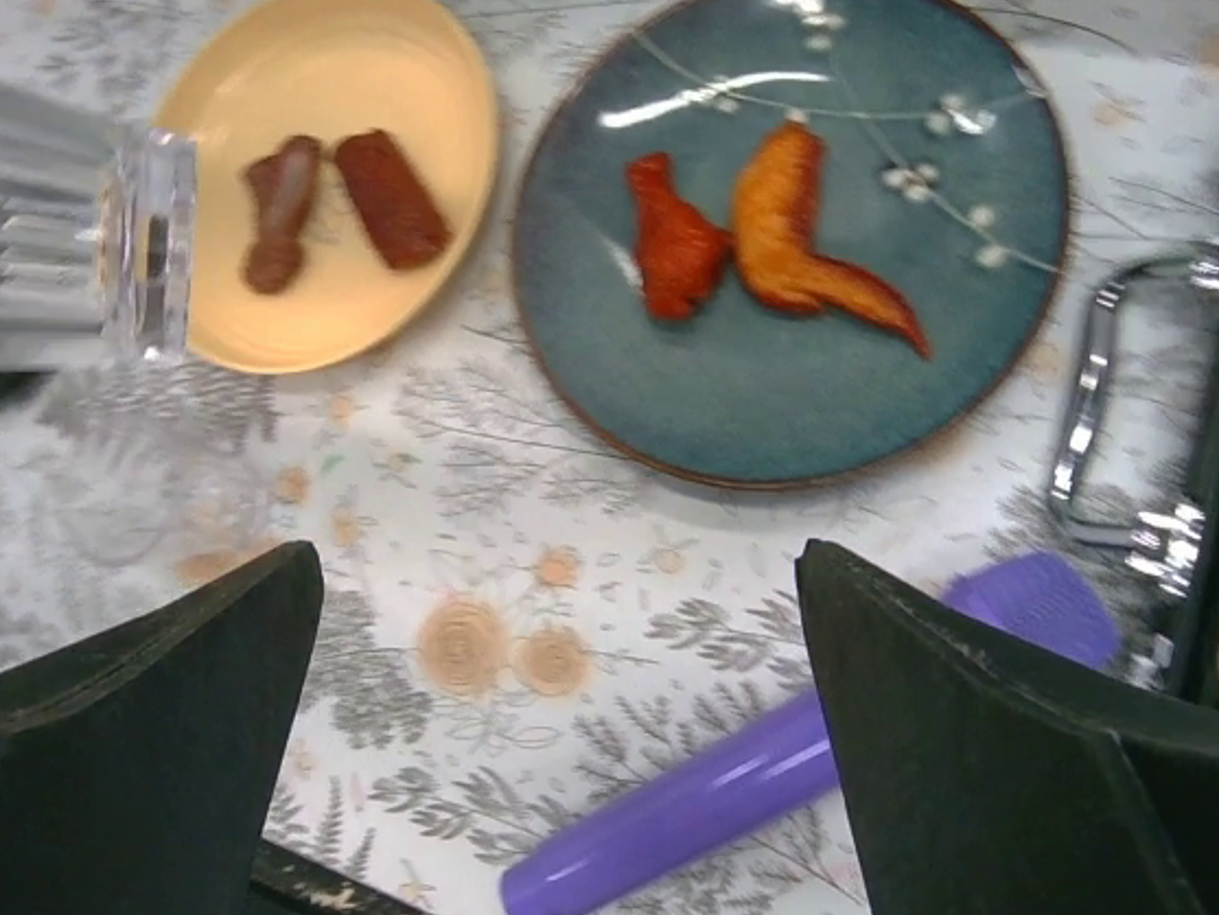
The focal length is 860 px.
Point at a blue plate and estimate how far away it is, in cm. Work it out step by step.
Pixel: (946, 195)
Opposite edges: (526, 328), (1055, 125)
Span in pixels = sqrt((1055 - 526)^2 + (328 - 125)^2) = 567 px
Actual span ≈ 20.8 cm
Depth = focal length * actual span / span in pixels = 860 * 20.8 / 567 = 31.5 cm
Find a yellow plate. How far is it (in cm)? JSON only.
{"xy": [333, 60], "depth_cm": 43.3}
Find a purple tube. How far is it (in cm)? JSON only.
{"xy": [771, 769], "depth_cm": 29.1}
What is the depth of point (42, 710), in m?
0.077
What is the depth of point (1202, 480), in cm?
26.7
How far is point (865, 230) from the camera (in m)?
0.335
